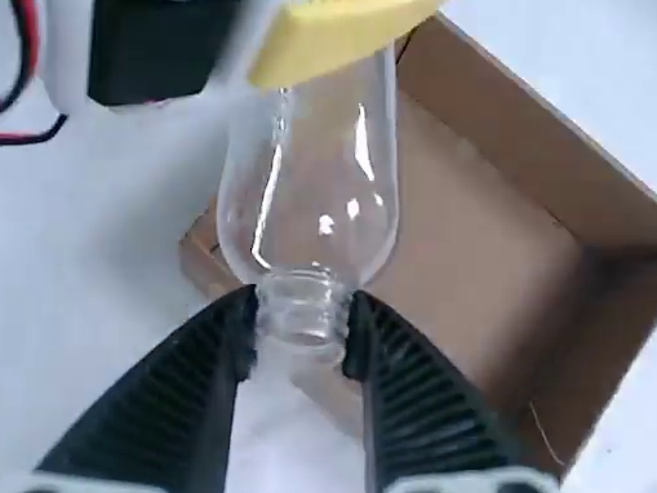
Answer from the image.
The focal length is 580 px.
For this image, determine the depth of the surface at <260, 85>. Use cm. It's 11.3 cm away.
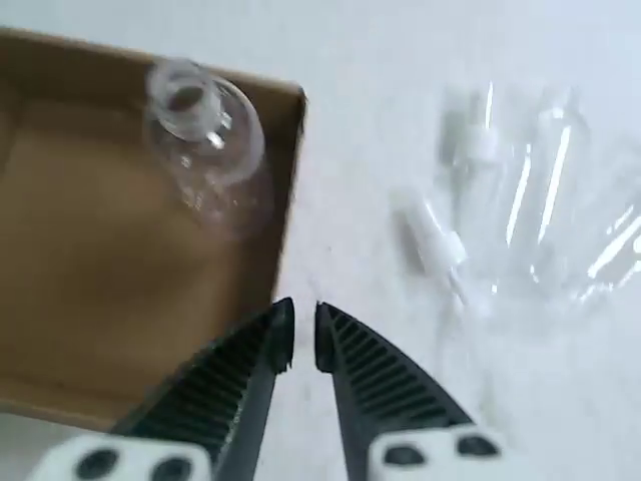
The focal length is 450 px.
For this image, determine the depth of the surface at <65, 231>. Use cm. It's 22.7 cm away.
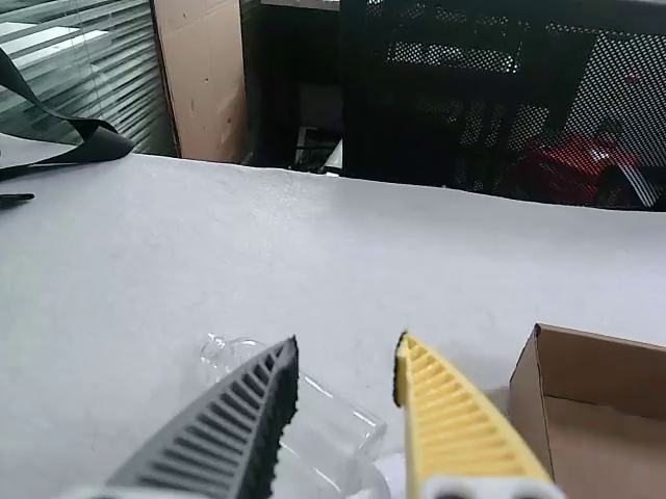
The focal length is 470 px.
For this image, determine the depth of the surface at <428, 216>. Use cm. It's 43.0 cm away.
